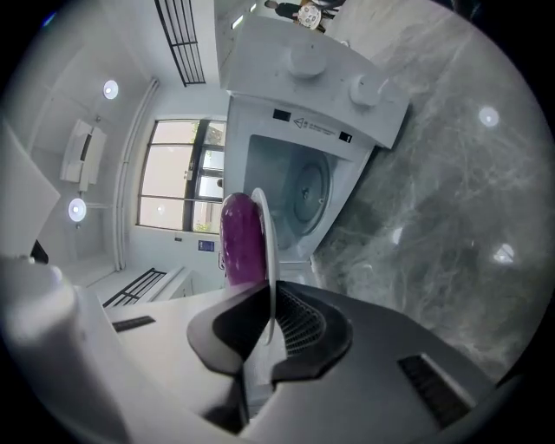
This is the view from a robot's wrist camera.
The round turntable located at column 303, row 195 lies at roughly 1.2 feet from the camera.
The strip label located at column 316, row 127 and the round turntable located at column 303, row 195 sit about 0.8 feet from each other.
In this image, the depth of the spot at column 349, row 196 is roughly 0.9 feet.
